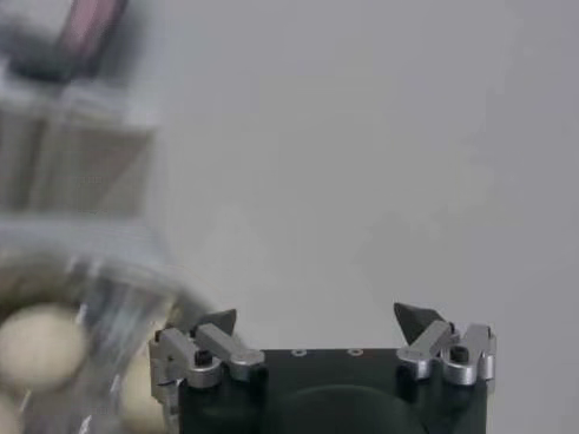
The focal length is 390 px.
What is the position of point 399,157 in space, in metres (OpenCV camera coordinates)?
(0.141, -0.076, 0.495)

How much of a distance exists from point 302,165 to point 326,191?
0.063 m

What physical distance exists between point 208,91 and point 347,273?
47.5 cm

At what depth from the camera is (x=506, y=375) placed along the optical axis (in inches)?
15.55

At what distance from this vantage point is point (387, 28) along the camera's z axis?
52.2 centimetres

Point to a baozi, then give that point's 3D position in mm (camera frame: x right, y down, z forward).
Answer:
(35, 346), at (-234, 119, 359)

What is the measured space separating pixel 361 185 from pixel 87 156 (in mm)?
932

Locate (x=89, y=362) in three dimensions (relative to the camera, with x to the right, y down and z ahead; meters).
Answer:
(-0.210, 0.153, 0.407)

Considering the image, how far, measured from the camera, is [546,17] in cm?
39.8

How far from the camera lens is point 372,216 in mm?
515

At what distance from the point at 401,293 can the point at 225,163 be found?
1.337 ft

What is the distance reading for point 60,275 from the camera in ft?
1.334

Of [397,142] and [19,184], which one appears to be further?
[19,184]

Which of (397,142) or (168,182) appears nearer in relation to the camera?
(397,142)

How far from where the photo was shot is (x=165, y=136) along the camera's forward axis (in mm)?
873

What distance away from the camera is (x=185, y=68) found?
841 mm

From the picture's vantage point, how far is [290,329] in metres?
0.597

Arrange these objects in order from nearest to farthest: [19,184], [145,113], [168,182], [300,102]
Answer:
[300,102]
[168,182]
[145,113]
[19,184]
